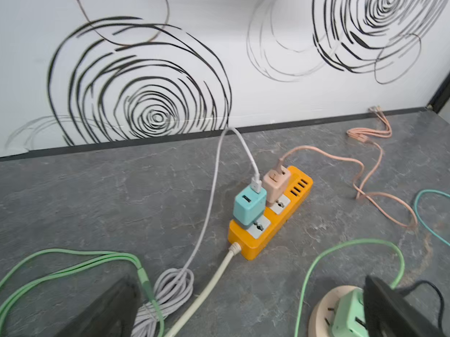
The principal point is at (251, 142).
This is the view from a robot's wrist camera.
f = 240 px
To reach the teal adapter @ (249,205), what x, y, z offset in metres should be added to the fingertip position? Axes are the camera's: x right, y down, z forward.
-0.001, 0.015, 0.205
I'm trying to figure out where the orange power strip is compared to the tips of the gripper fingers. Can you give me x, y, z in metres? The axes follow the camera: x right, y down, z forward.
0.005, 0.058, 0.225
